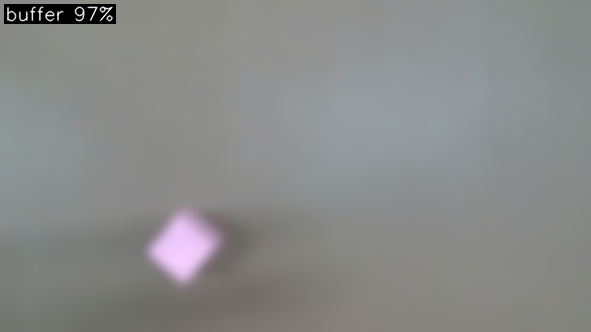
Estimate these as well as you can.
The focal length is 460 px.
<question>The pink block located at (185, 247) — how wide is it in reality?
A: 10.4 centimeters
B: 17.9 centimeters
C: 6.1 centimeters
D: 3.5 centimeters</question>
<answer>C</answer>
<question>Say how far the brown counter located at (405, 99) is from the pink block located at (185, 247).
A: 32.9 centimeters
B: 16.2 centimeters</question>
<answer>A</answer>
